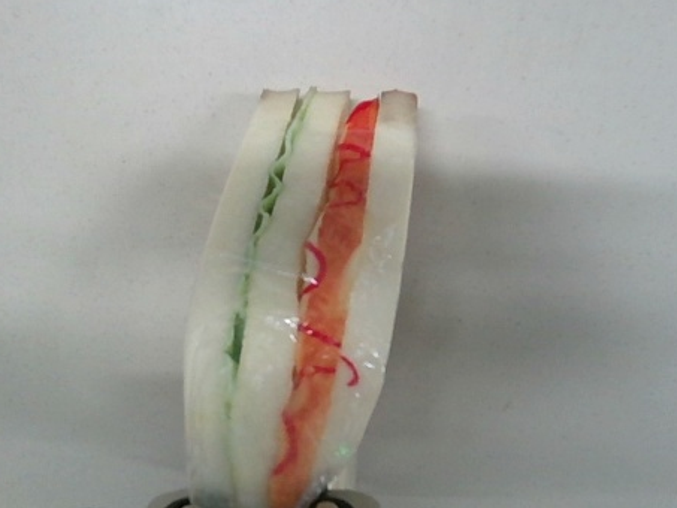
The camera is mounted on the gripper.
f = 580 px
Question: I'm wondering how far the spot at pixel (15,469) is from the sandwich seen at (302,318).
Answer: Around 7.0 inches.

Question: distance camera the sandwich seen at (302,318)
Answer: Around 5.1 inches.

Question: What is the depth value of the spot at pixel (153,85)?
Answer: Around 7.4 inches.

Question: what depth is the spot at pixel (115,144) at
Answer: Around 7.7 inches.

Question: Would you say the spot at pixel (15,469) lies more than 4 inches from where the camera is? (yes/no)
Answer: Yes.

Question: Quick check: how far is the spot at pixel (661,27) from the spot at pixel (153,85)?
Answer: Around 6.4 inches.

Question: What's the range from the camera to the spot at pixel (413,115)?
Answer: Around 7.0 inches.

